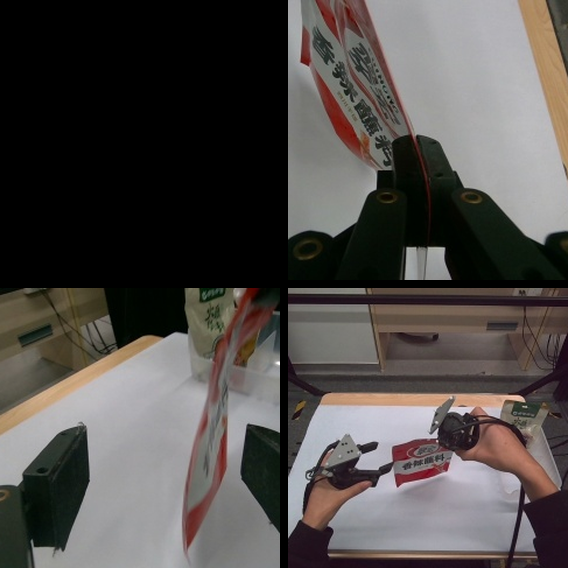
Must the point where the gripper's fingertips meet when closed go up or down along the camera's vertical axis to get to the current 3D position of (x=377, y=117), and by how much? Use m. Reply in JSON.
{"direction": "up", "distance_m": 0.021}

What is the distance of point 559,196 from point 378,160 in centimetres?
32.5

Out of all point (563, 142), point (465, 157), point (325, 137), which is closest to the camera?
point (325, 137)

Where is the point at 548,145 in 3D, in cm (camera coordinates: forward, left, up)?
(41.0, -17.9, -0.8)

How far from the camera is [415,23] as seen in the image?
1.111 ft

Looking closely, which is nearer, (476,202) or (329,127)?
(476,202)

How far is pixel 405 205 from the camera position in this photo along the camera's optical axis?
68 millimetres

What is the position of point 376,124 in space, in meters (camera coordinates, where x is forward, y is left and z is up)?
(0.163, 0.034, 0.010)

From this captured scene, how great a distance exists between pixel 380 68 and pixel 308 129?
18.5 centimetres

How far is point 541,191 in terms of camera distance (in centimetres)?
39.3

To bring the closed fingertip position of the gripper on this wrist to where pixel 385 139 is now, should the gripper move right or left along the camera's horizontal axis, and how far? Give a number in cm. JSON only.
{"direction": "left", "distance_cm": 2.0}

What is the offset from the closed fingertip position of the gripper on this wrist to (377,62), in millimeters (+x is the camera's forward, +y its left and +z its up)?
(1, 16, 42)

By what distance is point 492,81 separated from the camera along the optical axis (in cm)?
38.1

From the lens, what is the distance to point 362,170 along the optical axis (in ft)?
0.93

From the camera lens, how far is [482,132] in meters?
0.36

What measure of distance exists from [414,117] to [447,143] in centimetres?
5.6

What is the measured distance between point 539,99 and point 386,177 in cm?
37.9

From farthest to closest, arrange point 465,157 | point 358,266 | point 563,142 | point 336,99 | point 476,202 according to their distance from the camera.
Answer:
point 563,142, point 465,157, point 336,99, point 476,202, point 358,266

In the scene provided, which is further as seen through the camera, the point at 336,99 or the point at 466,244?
the point at 336,99

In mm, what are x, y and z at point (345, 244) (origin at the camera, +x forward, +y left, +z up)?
(61, 21, -26)

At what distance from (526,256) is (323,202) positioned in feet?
0.82

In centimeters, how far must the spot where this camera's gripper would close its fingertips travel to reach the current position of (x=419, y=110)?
21.8

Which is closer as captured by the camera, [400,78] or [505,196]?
[400,78]

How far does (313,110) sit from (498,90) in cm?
25.8

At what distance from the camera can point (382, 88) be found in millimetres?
126

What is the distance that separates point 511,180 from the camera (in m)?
0.37

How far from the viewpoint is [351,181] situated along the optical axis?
278mm
